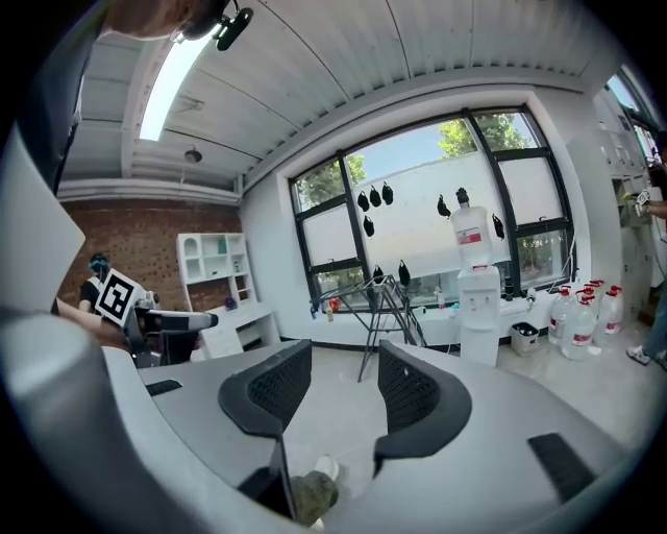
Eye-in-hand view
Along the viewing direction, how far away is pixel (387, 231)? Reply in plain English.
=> Seen from the camera, pixel (387, 231) lies at a depth of 5.9ft.
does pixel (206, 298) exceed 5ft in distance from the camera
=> yes
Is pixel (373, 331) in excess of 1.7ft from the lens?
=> yes
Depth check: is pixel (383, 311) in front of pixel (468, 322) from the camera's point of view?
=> no
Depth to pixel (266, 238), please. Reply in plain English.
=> The distance between the camera and pixel (266, 238) comes out to 7.6ft.
